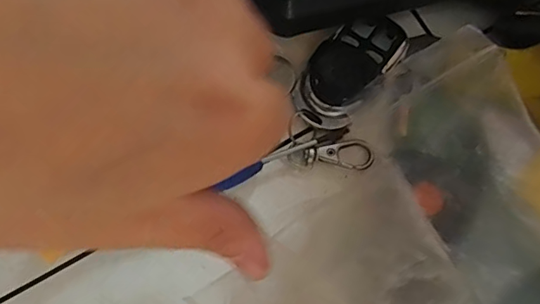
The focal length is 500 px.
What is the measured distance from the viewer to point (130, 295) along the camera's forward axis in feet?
0.625

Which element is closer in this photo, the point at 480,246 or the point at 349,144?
the point at 480,246

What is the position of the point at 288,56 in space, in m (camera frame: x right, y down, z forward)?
(0.008, -0.041, 0.214)

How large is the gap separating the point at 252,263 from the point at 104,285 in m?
0.078

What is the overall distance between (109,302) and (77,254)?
23 millimetres

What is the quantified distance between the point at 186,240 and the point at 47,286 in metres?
0.095

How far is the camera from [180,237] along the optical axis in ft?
0.407

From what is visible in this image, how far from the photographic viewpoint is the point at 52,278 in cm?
19.1

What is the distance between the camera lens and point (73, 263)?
19.3 cm

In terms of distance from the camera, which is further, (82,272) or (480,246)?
(82,272)

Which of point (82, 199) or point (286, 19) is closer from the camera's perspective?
point (82, 199)

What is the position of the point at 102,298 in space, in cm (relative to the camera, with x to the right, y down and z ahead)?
(-6.3, 5.6, 19.0)

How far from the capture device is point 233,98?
0.305 ft

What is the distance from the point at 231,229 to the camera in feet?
0.436

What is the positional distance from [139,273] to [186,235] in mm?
78

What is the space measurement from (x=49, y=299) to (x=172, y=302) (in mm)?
46

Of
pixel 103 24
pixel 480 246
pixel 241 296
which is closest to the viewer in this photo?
pixel 103 24

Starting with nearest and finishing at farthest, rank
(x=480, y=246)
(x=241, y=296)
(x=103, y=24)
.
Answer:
(x=103, y=24), (x=480, y=246), (x=241, y=296)

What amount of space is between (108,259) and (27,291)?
3.2cm

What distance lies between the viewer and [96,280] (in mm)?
191

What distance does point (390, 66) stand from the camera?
204 millimetres

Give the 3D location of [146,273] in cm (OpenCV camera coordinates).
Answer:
(-4.8, 4.7, 19.3)

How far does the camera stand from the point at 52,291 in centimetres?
19.0
